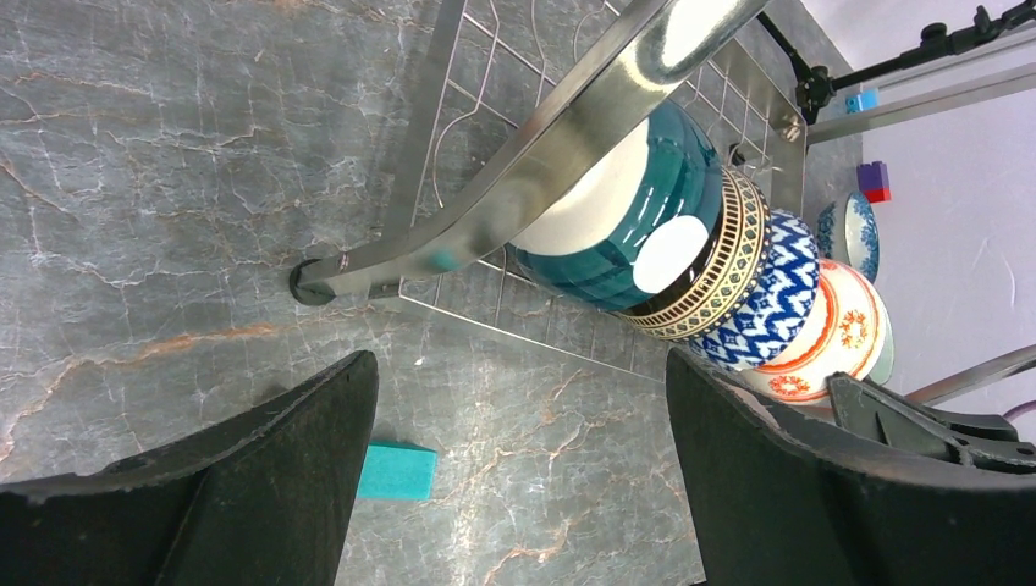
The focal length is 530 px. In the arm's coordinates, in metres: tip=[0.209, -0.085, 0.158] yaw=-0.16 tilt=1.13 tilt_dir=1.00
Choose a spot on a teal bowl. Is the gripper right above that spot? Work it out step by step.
Teal bowl: pixel (610, 247)
Going straight down, the gripper lands at: (325, 356)
Gap right in the picture ≈ 0.077 m
Gap up in the picture ≈ 0.046 m
Picture right, in the arm's axes = (cos(yaw), sin(yaw)) = (cos(-0.16), sin(-0.16)) = (0.987, -0.159)
Picture up, in the arm's axes = (-sin(yaw), cos(yaw)) = (0.159, 0.987)
Move = gap right × picture right + gap up × picture up = 0.077 × (0.987, -0.159) + 0.046 × (0.159, 0.987) = (0.083, 0.033) m
New position = tip + move = (0.209, -0.085) + (0.083, 0.033) = (0.292, -0.052) m
Length of the move = √(0.083² + 0.033²) = 0.089 m
Lined up (within 0.02 m)? 0.089 ≥ 0.02, so no
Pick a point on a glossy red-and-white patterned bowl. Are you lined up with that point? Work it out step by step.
Glossy red-and-white patterned bowl: pixel (836, 344)
Going straight down, the gripper lands at: (325, 356)
Gap right in the picture ≈ 0.285 m
Gap up in the picture ≈ 0.002 m
Picture right, in the arm's axes = (cos(yaw), sin(yaw)) = (cos(-0.16), sin(-0.16)) = (0.987, -0.159)
Picture up, in the arm's axes = (-sin(yaw), cos(yaw)) = (0.159, 0.987)
Move = gap right × picture right + gap up × picture up = 0.285 × (0.987, -0.159) + 0.002 × (0.159, 0.987) = (0.282, -0.043) m
New position = tip + move = (0.209, -0.085) + (0.282, -0.043) = (0.491, -0.128) m
Length of the move = √(0.282² + (-0.043)²) = 0.285 m
Lined up (within 0.02 m)? 0.285 ≥ 0.02, so no
